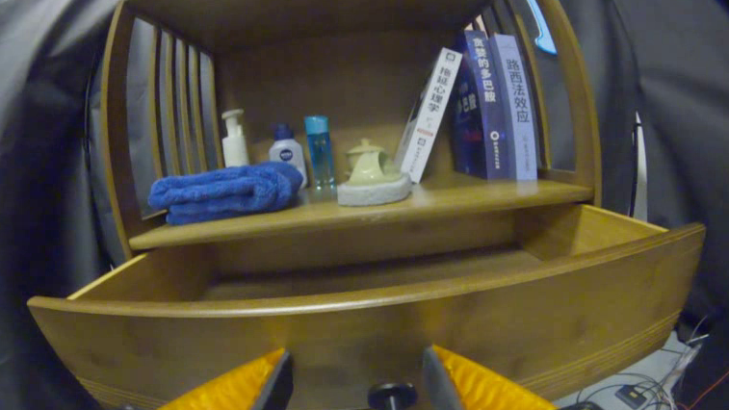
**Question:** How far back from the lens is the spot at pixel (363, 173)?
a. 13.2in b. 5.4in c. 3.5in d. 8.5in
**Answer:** a

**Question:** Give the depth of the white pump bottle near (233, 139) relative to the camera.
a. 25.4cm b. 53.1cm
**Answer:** b

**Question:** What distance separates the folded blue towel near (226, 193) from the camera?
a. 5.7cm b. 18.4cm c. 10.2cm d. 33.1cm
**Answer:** d

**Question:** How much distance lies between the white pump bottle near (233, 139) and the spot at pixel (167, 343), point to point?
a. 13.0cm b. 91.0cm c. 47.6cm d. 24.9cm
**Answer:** c

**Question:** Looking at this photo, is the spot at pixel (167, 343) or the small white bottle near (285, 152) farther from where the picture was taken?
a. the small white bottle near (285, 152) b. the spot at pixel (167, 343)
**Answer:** a

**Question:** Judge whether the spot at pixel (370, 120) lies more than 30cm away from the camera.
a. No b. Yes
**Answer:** b

